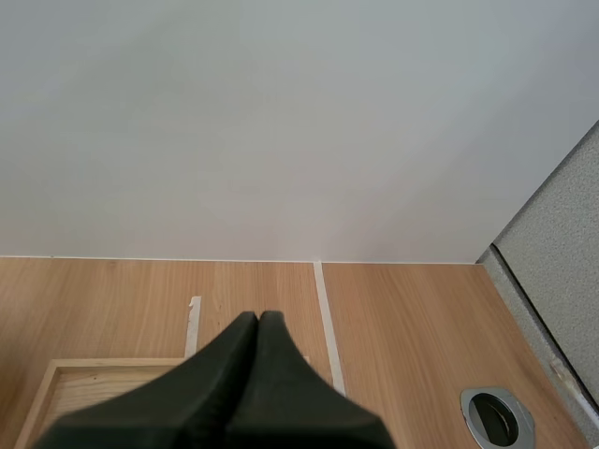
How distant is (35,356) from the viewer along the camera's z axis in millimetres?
377

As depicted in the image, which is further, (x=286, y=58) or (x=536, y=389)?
(x=536, y=389)

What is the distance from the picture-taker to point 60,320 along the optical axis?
16.10 inches

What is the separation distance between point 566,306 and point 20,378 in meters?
0.606

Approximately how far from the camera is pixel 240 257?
0.504 meters

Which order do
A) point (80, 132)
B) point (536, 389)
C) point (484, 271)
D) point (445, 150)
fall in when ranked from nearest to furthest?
point (80, 132)
point (445, 150)
point (536, 389)
point (484, 271)

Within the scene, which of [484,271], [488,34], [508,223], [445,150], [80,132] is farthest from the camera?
[484,271]

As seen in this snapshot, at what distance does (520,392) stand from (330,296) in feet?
0.830

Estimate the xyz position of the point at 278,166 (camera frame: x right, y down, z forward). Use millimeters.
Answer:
(-25, -67, 388)

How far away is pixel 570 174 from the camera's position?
41.5cm

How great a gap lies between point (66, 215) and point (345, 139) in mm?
328

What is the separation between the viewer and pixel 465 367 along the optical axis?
0.441m

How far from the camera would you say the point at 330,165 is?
1.293 feet

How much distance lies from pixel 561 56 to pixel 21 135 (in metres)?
0.499

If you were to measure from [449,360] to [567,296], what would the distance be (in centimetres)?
15.8

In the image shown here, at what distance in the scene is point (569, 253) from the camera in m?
0.423

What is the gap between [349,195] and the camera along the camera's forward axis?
1.416ft

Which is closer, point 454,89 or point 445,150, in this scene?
point 454,89

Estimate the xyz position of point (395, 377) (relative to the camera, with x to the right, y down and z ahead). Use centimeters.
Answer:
(10.8, 17.3, 41.8)

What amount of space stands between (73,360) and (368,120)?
377 mm

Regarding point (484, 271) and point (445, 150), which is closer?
point (445, 150)

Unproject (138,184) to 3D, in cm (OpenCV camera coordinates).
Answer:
(-17.7, -4.7, 39.0)

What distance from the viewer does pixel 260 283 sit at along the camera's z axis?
0.485 m
